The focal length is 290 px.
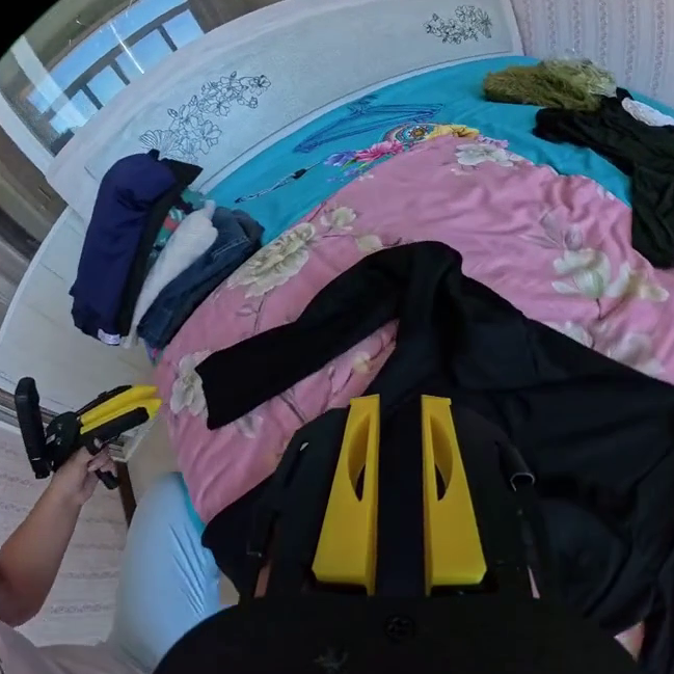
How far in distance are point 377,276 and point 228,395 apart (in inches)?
11.23

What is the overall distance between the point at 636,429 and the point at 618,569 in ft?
0.517

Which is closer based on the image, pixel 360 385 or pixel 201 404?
pixel 360 385

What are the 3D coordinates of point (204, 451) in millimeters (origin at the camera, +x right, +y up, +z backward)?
(-222, -171, -430)

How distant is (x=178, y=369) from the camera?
0.553m

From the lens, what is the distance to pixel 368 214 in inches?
21.36

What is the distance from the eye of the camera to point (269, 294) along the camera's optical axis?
526 millimetres

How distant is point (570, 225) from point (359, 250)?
35.0cm

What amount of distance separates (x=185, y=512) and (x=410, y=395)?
0.464 metres

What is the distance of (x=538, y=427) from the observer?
252 mm

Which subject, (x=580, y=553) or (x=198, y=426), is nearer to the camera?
(x=580, y=553)

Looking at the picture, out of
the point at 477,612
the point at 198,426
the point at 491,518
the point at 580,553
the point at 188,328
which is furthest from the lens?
the point at 188,328

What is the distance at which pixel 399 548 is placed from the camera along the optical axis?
0.793ft

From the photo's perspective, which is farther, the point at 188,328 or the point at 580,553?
the point at 188,328

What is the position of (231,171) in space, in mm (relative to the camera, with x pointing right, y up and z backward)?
(-388, 588, -953)

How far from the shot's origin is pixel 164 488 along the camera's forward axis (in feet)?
1.555

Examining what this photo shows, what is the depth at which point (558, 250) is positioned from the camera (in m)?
0.345

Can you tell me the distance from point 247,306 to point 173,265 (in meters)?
0.214

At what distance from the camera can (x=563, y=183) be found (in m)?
0.412

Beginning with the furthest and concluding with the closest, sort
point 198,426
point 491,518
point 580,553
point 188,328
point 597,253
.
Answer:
1. point 188,328
2. point 198,426
3. point 597,253
4. point 580,553
5. point 491,518

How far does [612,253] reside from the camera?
30.5 cm

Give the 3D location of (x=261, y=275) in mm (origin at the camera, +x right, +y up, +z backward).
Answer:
(-148, 121, -571)

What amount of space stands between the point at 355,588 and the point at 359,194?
2.133 feet
